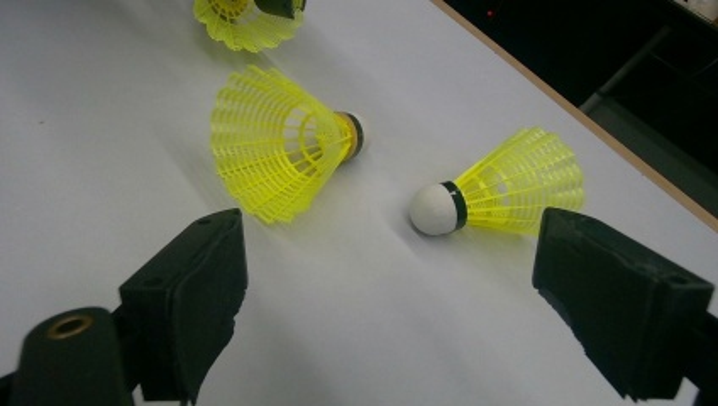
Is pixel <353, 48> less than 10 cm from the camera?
No
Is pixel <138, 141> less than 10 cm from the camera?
No
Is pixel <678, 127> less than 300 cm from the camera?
Yes
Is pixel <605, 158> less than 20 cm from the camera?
No
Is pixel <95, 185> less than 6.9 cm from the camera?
No
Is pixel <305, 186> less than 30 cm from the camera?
Yes
